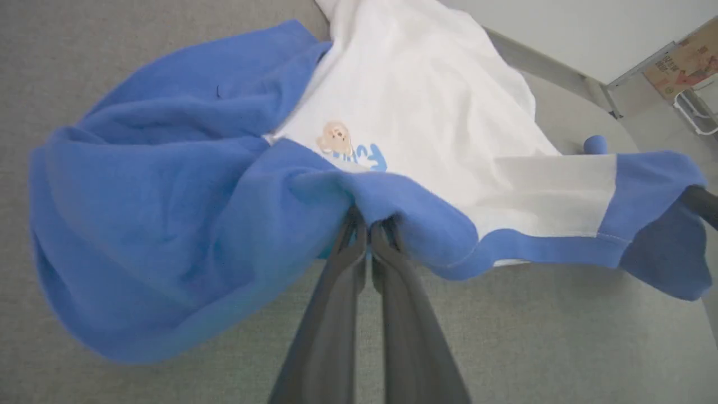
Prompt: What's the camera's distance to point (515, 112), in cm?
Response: 28.4 centimetres.

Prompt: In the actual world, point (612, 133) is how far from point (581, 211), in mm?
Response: 337 millimetres.

